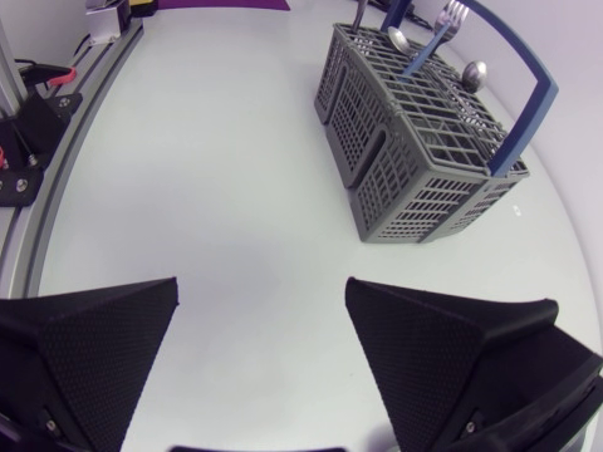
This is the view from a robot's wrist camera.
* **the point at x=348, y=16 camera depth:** 0.63 m
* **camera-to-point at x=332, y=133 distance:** 0.32 m
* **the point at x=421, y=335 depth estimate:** 0.06 m
